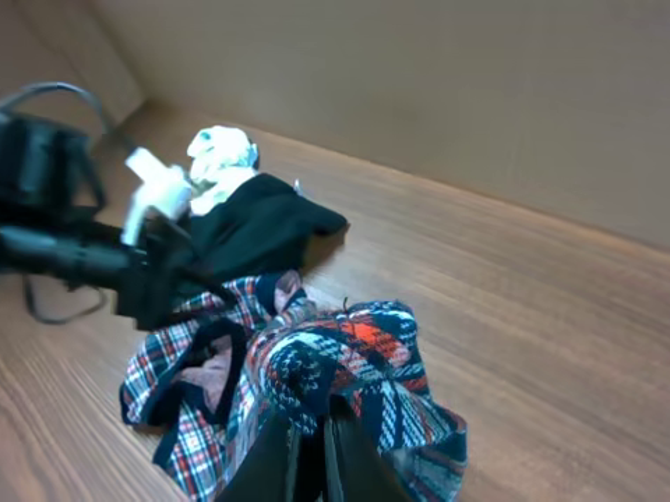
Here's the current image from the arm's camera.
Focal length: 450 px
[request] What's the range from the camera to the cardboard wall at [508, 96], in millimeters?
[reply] Somewhere near 486 mm.
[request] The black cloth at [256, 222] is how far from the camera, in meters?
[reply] Estimated at 0.62 m.
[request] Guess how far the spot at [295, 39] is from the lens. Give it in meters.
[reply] Looks like 0.60 m.
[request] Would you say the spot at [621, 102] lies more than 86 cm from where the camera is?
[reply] No
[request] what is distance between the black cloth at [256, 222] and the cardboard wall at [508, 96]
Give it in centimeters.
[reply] The distance is about 35 cm.
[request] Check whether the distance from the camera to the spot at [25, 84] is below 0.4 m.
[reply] No
